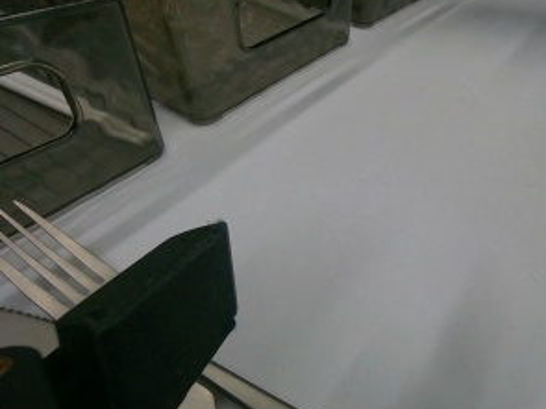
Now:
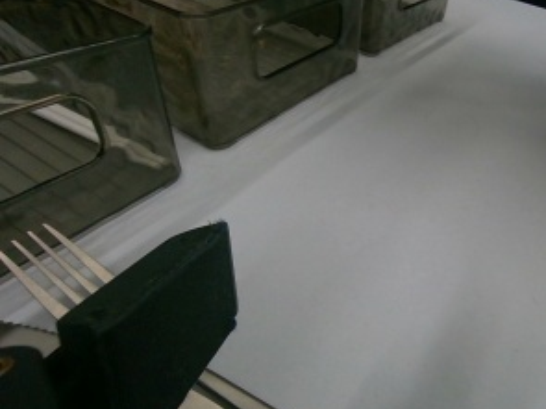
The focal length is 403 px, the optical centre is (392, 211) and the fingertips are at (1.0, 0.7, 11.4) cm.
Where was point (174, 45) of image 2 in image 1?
[150, 10]
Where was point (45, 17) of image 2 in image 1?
out of view
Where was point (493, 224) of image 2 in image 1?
[493, 201]
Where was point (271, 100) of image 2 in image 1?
[258, 73]
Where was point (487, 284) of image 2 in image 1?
[490, 264]
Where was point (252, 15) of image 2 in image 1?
out of view
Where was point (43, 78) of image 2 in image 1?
[3, 43]
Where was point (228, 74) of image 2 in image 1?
[211, 45]
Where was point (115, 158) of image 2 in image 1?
[91, 132]
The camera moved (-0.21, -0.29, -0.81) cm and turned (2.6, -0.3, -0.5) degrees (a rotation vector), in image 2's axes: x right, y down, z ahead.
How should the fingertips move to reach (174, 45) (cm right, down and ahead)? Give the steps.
Same point in image 1: (150, 10)
Lens distortion: small
Corrected for the turn = (150, 10) rotated by (-2.6, 0.3, 0.5) degrees = (160, 31)
Parallax in x = 160 − 174 = -14 px
Pixels from centre = 160 − 392 = -232 px
Depth = (focal length × move right − pixels from centre × move ahead) / parallax = (403 × (-0.21) − (-232) × (-0.81)) / (-14) = (-84.63 − 187.92) / (-14) = -272.55 / (-14) = 19.5 cm
Right of the camera = (x − centre x) × depth / focal length = (174 − 392) × 19.5 / 403 = -10.5 cm
Down from the camera = (y − centre y) × depth / focal length = (45 − 211) × 19.5 / 403 = -8.0 cm
Offset = (right, down, depth) − fingertips = (-10.5, -8.0, 19.5) − (1.0, 0.7, 11.4) = (-11.5, -8.7, 8.1) cm
Is that point where the fingertips would close? no
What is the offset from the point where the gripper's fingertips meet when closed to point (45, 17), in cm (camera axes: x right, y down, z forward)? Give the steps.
Same point in image 1: out of view, so can't triangulate
Depth by eye ≈ 22.1 cm
Right of the camera ≈ -19.2 cm
Down from the camera ≈ -10.7 cm
Offset = (right, down, depth) − fingertips = (-19.2, -10.7, 22.1) − (1.0, 0.7, 11.4) = (-20.2, -11.4, 10.7) cm
Is that point where the fingertips would close? no
